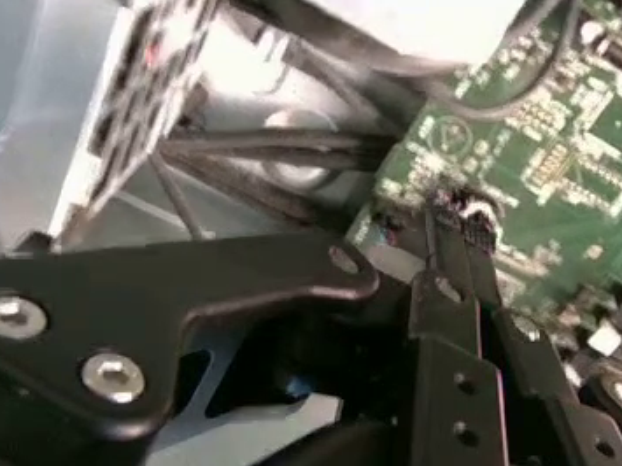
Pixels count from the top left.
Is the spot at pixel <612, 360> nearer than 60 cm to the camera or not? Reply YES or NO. YES
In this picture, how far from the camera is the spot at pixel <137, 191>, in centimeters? I'd say 21.9 cm.
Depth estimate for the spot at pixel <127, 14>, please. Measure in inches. That's 4.7 in.
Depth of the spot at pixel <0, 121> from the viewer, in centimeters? Its depth is about 12.8 cm.
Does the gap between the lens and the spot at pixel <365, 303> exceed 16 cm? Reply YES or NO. NO
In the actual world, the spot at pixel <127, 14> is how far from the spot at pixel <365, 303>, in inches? Around 2.4 in, point to point.
